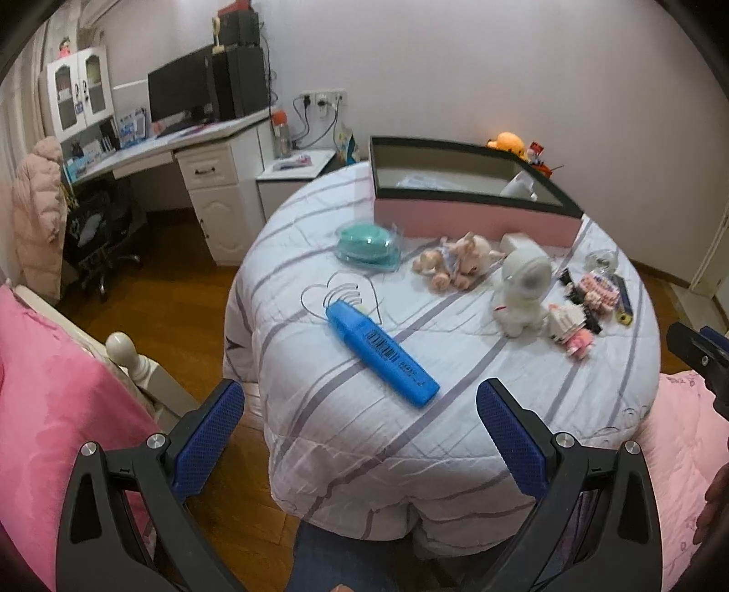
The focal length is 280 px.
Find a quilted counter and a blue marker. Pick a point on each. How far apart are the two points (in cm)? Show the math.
Quilted counter: at (346, 437), depth ≈ 17.3 cm
Blue marker: at (381, 353), depth ≈ 18.6 cm
Gap in the image plane ≈ 6.1 cm
Depth gap = 18.6 - 17.3 = 1.3 cm
Straight-line distance = sqrt(gap in the image plane^2 + depth gap^2) = sqrt(6.1^2 + 1.3^2) = 6.2 cm
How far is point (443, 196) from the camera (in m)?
0.271
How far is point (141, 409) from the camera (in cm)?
40.8
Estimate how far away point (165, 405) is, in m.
0.497
